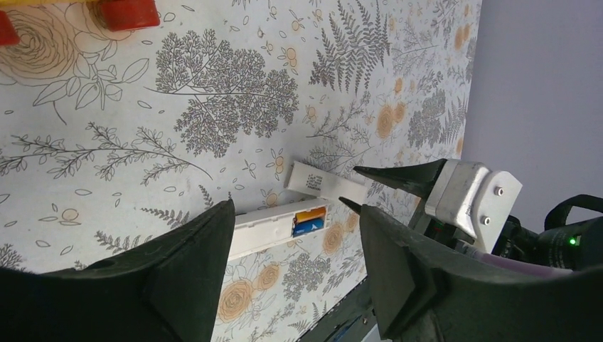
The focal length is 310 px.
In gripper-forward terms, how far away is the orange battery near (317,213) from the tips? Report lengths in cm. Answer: I'd say 8.6 cm.
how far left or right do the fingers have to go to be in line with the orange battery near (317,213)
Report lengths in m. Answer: Should be 0.017 m right.
